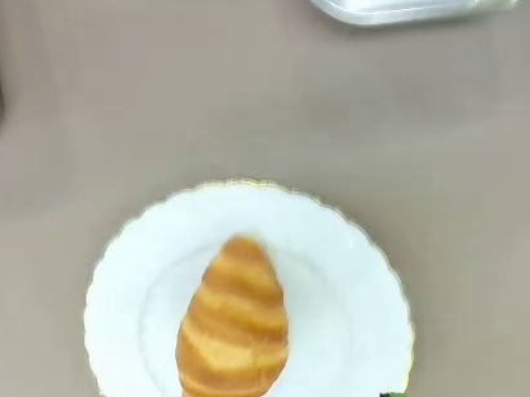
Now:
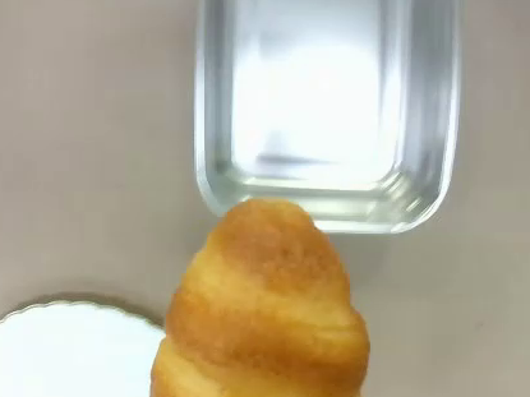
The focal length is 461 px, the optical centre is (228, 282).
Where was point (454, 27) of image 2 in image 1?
out of view
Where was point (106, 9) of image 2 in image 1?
out of view
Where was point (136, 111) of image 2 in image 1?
out of view
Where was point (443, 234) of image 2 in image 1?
out of view
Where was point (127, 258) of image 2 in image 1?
[243, 127]
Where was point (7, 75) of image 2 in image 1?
out of view
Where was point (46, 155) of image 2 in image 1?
[139, 47]
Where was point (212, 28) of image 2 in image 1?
out of view
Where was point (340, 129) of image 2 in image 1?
out of view
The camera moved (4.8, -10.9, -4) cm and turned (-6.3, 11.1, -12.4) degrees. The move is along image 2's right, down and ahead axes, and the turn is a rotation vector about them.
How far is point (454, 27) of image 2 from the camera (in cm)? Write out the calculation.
Same point in image 1: out of view, so can't triangulate
Depth ≈ 18.4 cm
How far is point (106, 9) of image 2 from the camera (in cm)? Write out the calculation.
Same point in image 1: out of view, so can't triangulate
Depth ≈ 23.4 cm
